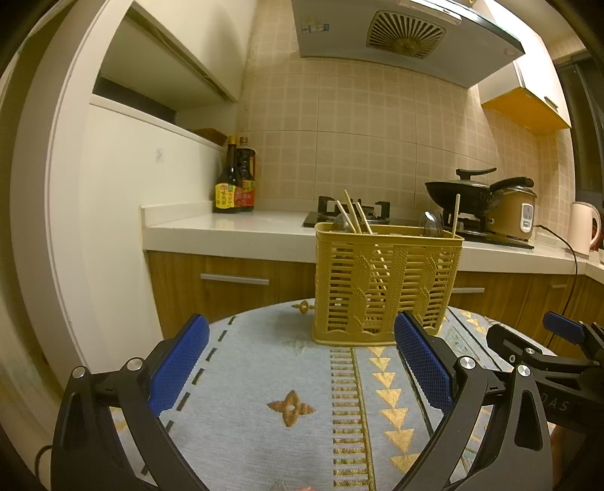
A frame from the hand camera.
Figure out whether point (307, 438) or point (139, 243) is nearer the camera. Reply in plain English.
Point (307, 438), I think.

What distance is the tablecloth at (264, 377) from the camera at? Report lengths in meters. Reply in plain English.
0.216 meters from the camera.

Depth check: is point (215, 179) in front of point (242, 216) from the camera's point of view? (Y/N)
N.

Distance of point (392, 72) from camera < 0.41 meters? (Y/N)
N.

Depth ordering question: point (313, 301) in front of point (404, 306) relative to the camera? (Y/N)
N.

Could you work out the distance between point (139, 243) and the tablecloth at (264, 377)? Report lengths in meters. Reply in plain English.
The distance is about 0.390 meters.

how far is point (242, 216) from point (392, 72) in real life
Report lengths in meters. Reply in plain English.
Straight line: 0.943 meters.

